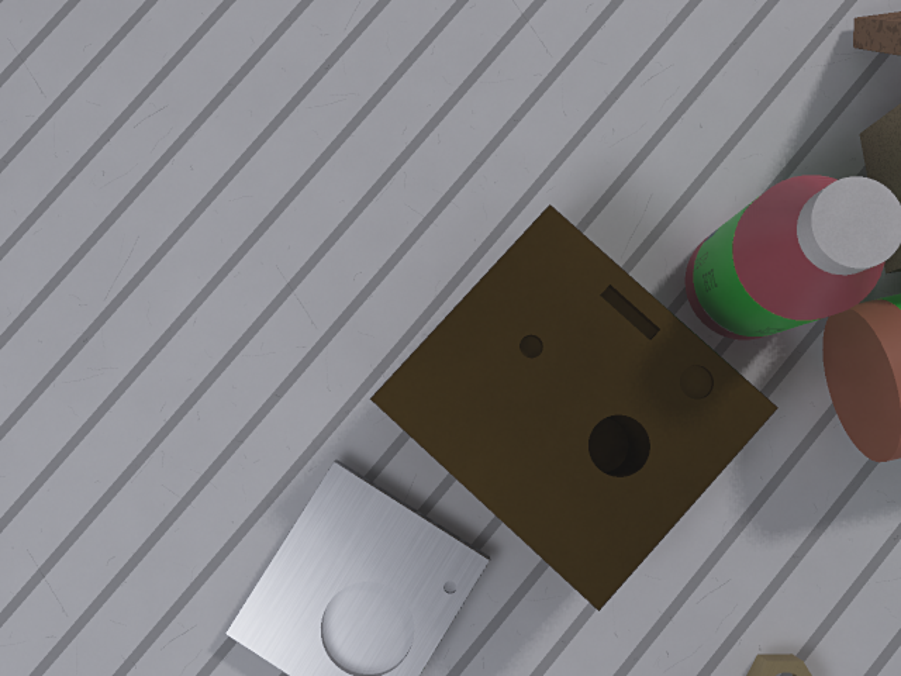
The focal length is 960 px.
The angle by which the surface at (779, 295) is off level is 63 deg.
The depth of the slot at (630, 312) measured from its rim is 0.005 meters.
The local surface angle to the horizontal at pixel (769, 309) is 89 deg.
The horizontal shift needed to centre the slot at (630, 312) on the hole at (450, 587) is 0.130 meters.
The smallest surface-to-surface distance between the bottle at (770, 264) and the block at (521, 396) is 0.021 meters.
